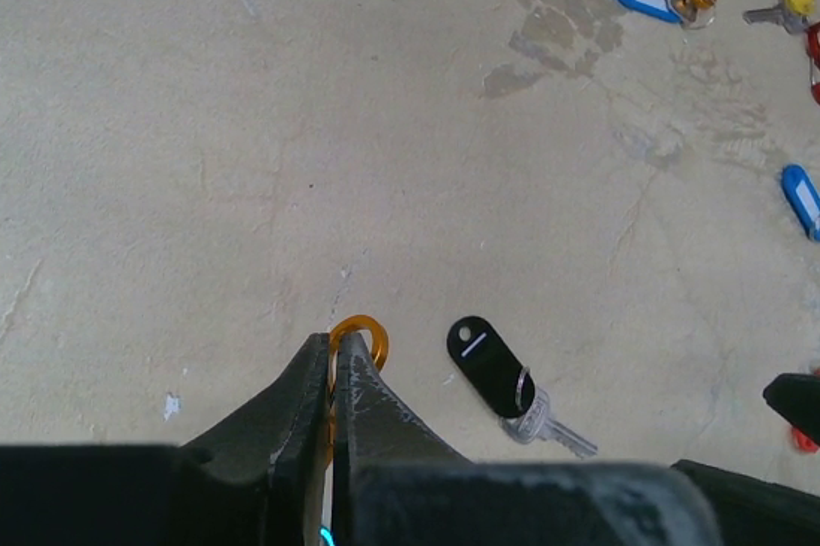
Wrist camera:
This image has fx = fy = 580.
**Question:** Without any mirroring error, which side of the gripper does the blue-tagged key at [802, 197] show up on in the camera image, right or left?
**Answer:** right

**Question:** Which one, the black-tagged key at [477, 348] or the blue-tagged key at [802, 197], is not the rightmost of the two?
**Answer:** the black-tagged key

